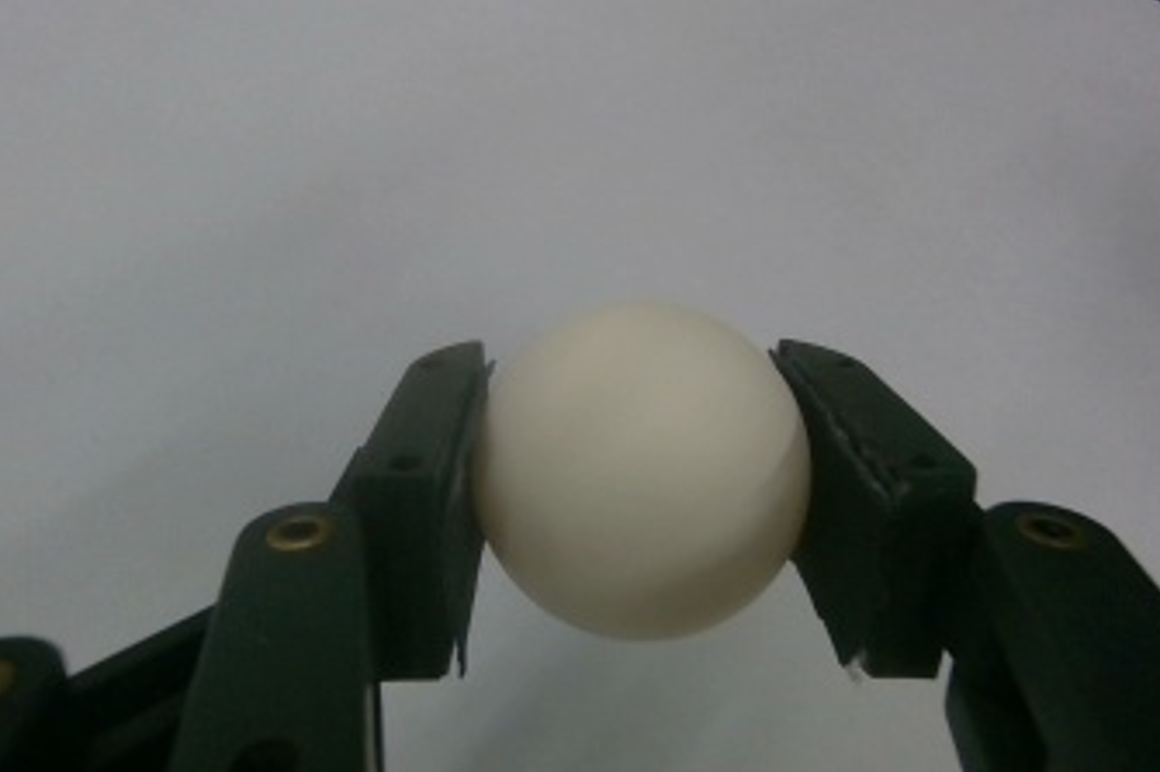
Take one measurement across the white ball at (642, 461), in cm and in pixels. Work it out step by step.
Real size ~ 3.7 cm
Endpoints: (642, 306), (642, 638)
Apparent size = 638 - 306 = 332 px
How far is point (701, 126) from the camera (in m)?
0.26
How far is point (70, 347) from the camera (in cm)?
17.3
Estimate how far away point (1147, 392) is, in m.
0.23
